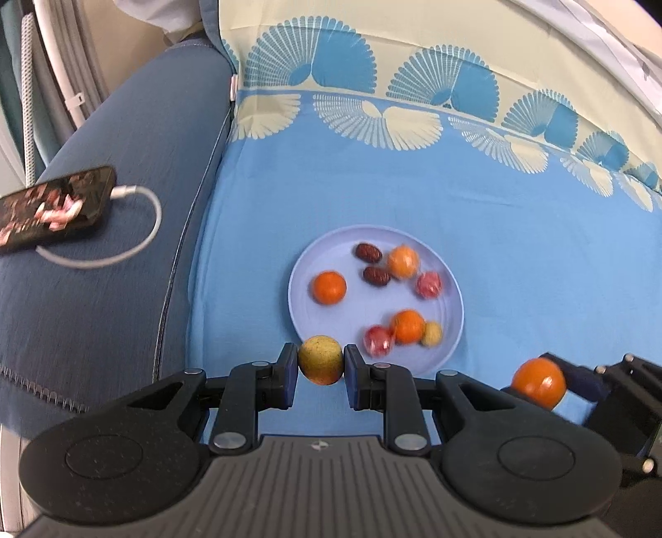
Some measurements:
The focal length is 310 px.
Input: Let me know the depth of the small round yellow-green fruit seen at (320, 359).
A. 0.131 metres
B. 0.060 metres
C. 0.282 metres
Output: A.
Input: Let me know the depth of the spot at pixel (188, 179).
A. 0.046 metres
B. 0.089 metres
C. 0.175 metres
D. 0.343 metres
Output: D.
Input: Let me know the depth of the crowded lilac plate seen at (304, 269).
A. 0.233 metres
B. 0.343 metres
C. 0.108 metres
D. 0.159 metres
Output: B.
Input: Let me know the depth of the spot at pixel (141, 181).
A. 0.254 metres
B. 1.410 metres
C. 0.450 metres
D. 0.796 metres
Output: A.
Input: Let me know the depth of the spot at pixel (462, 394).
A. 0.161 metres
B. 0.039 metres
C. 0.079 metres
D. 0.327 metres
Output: C.
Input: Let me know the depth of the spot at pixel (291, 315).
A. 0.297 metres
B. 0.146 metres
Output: A.
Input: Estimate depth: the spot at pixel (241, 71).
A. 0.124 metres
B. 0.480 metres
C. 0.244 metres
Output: B.
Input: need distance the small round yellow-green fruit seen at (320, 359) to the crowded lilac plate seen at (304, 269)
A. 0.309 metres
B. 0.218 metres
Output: B.
